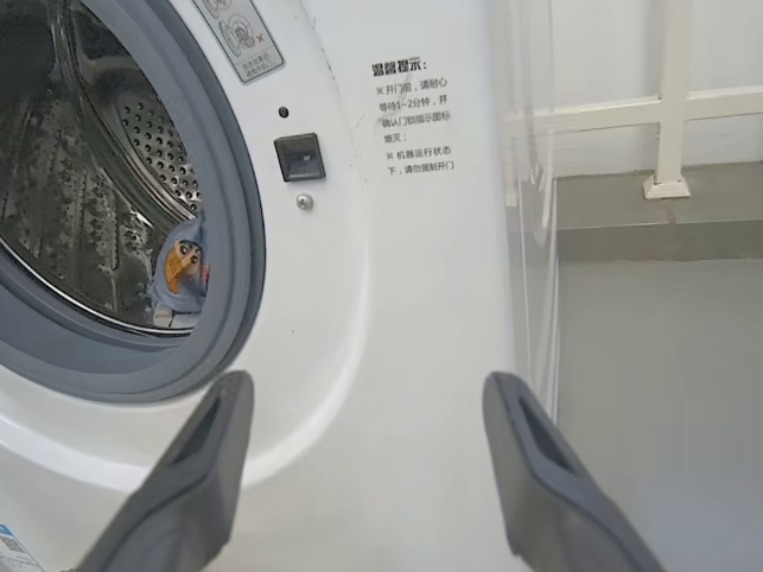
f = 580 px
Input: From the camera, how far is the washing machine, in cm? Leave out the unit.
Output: 63.3
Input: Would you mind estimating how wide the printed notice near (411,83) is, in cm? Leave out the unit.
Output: 2.8
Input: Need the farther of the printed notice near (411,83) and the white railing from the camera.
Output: white railing
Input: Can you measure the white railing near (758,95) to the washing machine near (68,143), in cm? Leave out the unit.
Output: 95.6
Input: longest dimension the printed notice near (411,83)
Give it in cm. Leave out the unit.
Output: 4.6
